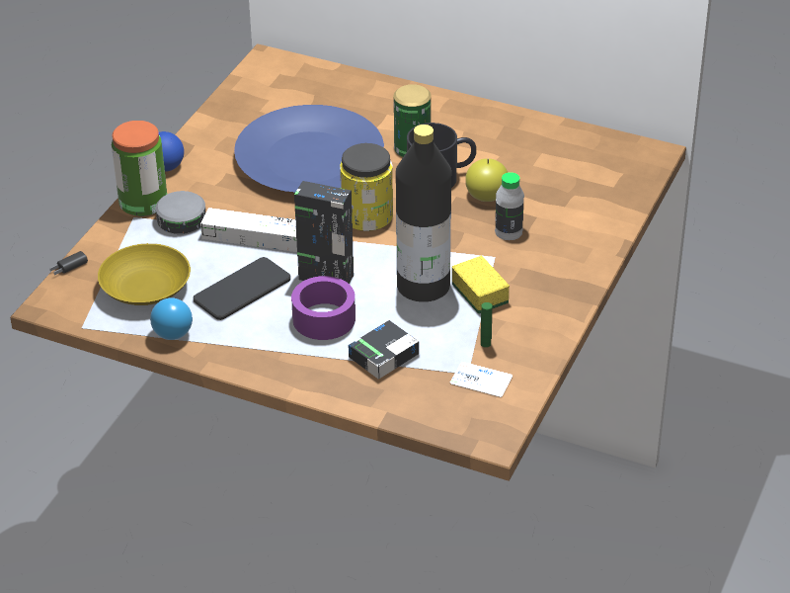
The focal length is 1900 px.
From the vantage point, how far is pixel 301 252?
309.7 cm

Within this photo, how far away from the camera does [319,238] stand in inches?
120.67

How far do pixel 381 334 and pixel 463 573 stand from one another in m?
0.894

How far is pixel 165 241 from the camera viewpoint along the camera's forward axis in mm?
3219

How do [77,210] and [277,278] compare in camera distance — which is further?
[77,210]

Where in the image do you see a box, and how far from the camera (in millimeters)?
(383, 349), 2965 millimeters

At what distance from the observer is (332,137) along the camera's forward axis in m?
3.439

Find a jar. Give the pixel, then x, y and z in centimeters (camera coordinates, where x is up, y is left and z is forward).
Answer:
[368, 185], at (18.6, 4.4, 316.7)

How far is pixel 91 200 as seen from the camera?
465.7 centimetres

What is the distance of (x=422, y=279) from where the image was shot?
306.2 centimetres

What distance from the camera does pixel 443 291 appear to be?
3.098 meters

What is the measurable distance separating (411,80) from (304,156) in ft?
1.024

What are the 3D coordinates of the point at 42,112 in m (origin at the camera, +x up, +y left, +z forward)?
(0.480, 0.918, 4.946)

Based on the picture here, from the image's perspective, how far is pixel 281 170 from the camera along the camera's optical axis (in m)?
3.365

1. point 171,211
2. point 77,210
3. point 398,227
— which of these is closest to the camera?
point 398,227

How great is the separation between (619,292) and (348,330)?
2.733ft

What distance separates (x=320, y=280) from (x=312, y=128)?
484mm

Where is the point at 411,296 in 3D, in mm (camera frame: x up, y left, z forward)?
(1, -27, 3091)

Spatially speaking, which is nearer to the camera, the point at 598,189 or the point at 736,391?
the point at 598,189
